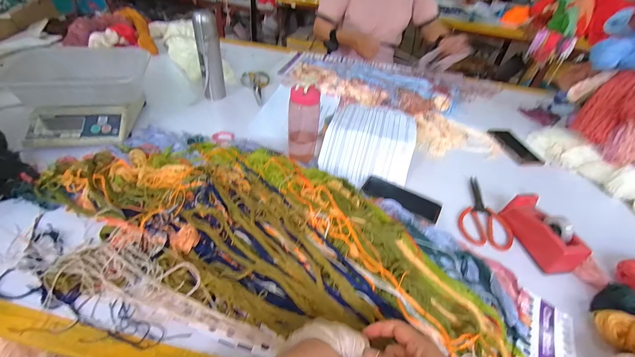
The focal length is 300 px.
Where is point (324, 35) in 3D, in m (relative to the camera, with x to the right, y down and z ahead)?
(0.029, -0.583, 1.233)

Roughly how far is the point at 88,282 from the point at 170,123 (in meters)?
0.510

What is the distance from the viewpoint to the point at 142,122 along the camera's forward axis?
0.797 meters

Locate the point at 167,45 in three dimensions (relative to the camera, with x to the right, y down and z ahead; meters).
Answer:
(-0.568, -0.505, 1.146)

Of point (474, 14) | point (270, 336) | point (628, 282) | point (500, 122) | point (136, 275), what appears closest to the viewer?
point (270, 336)

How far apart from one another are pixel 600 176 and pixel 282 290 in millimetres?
851

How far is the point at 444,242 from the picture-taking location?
54.0 cm

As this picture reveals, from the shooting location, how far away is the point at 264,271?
477mm

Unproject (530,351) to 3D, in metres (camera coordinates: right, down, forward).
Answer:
(0.312, 0.253, 0.443)

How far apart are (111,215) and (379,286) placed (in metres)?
0.466

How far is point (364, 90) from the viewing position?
99.8 cm

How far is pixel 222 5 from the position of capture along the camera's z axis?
2.233m

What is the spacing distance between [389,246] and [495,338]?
0.196 m

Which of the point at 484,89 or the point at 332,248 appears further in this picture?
the point at 484,89

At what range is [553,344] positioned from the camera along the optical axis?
46.0 centimetres

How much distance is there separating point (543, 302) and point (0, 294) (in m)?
0.841

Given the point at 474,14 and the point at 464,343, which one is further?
the point at 474,14

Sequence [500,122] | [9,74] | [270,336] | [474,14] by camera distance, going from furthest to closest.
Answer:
1. [474,14]
2. [500,122]
3. [9,74]
4. [270,336]

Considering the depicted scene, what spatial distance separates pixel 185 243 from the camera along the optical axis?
0.492m

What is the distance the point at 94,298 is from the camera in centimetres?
44.3

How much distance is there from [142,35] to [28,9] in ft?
1.183

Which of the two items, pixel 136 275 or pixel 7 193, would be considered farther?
pixel 7 193

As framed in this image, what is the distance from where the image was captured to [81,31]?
1047 millimetres
